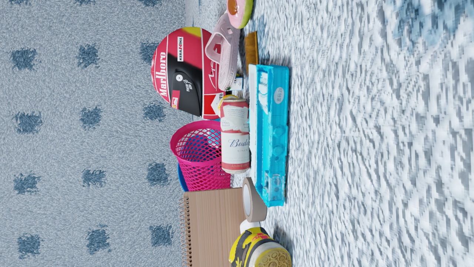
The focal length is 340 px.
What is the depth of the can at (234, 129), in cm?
78.6
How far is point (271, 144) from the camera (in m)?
0.589
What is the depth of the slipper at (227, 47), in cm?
80.8
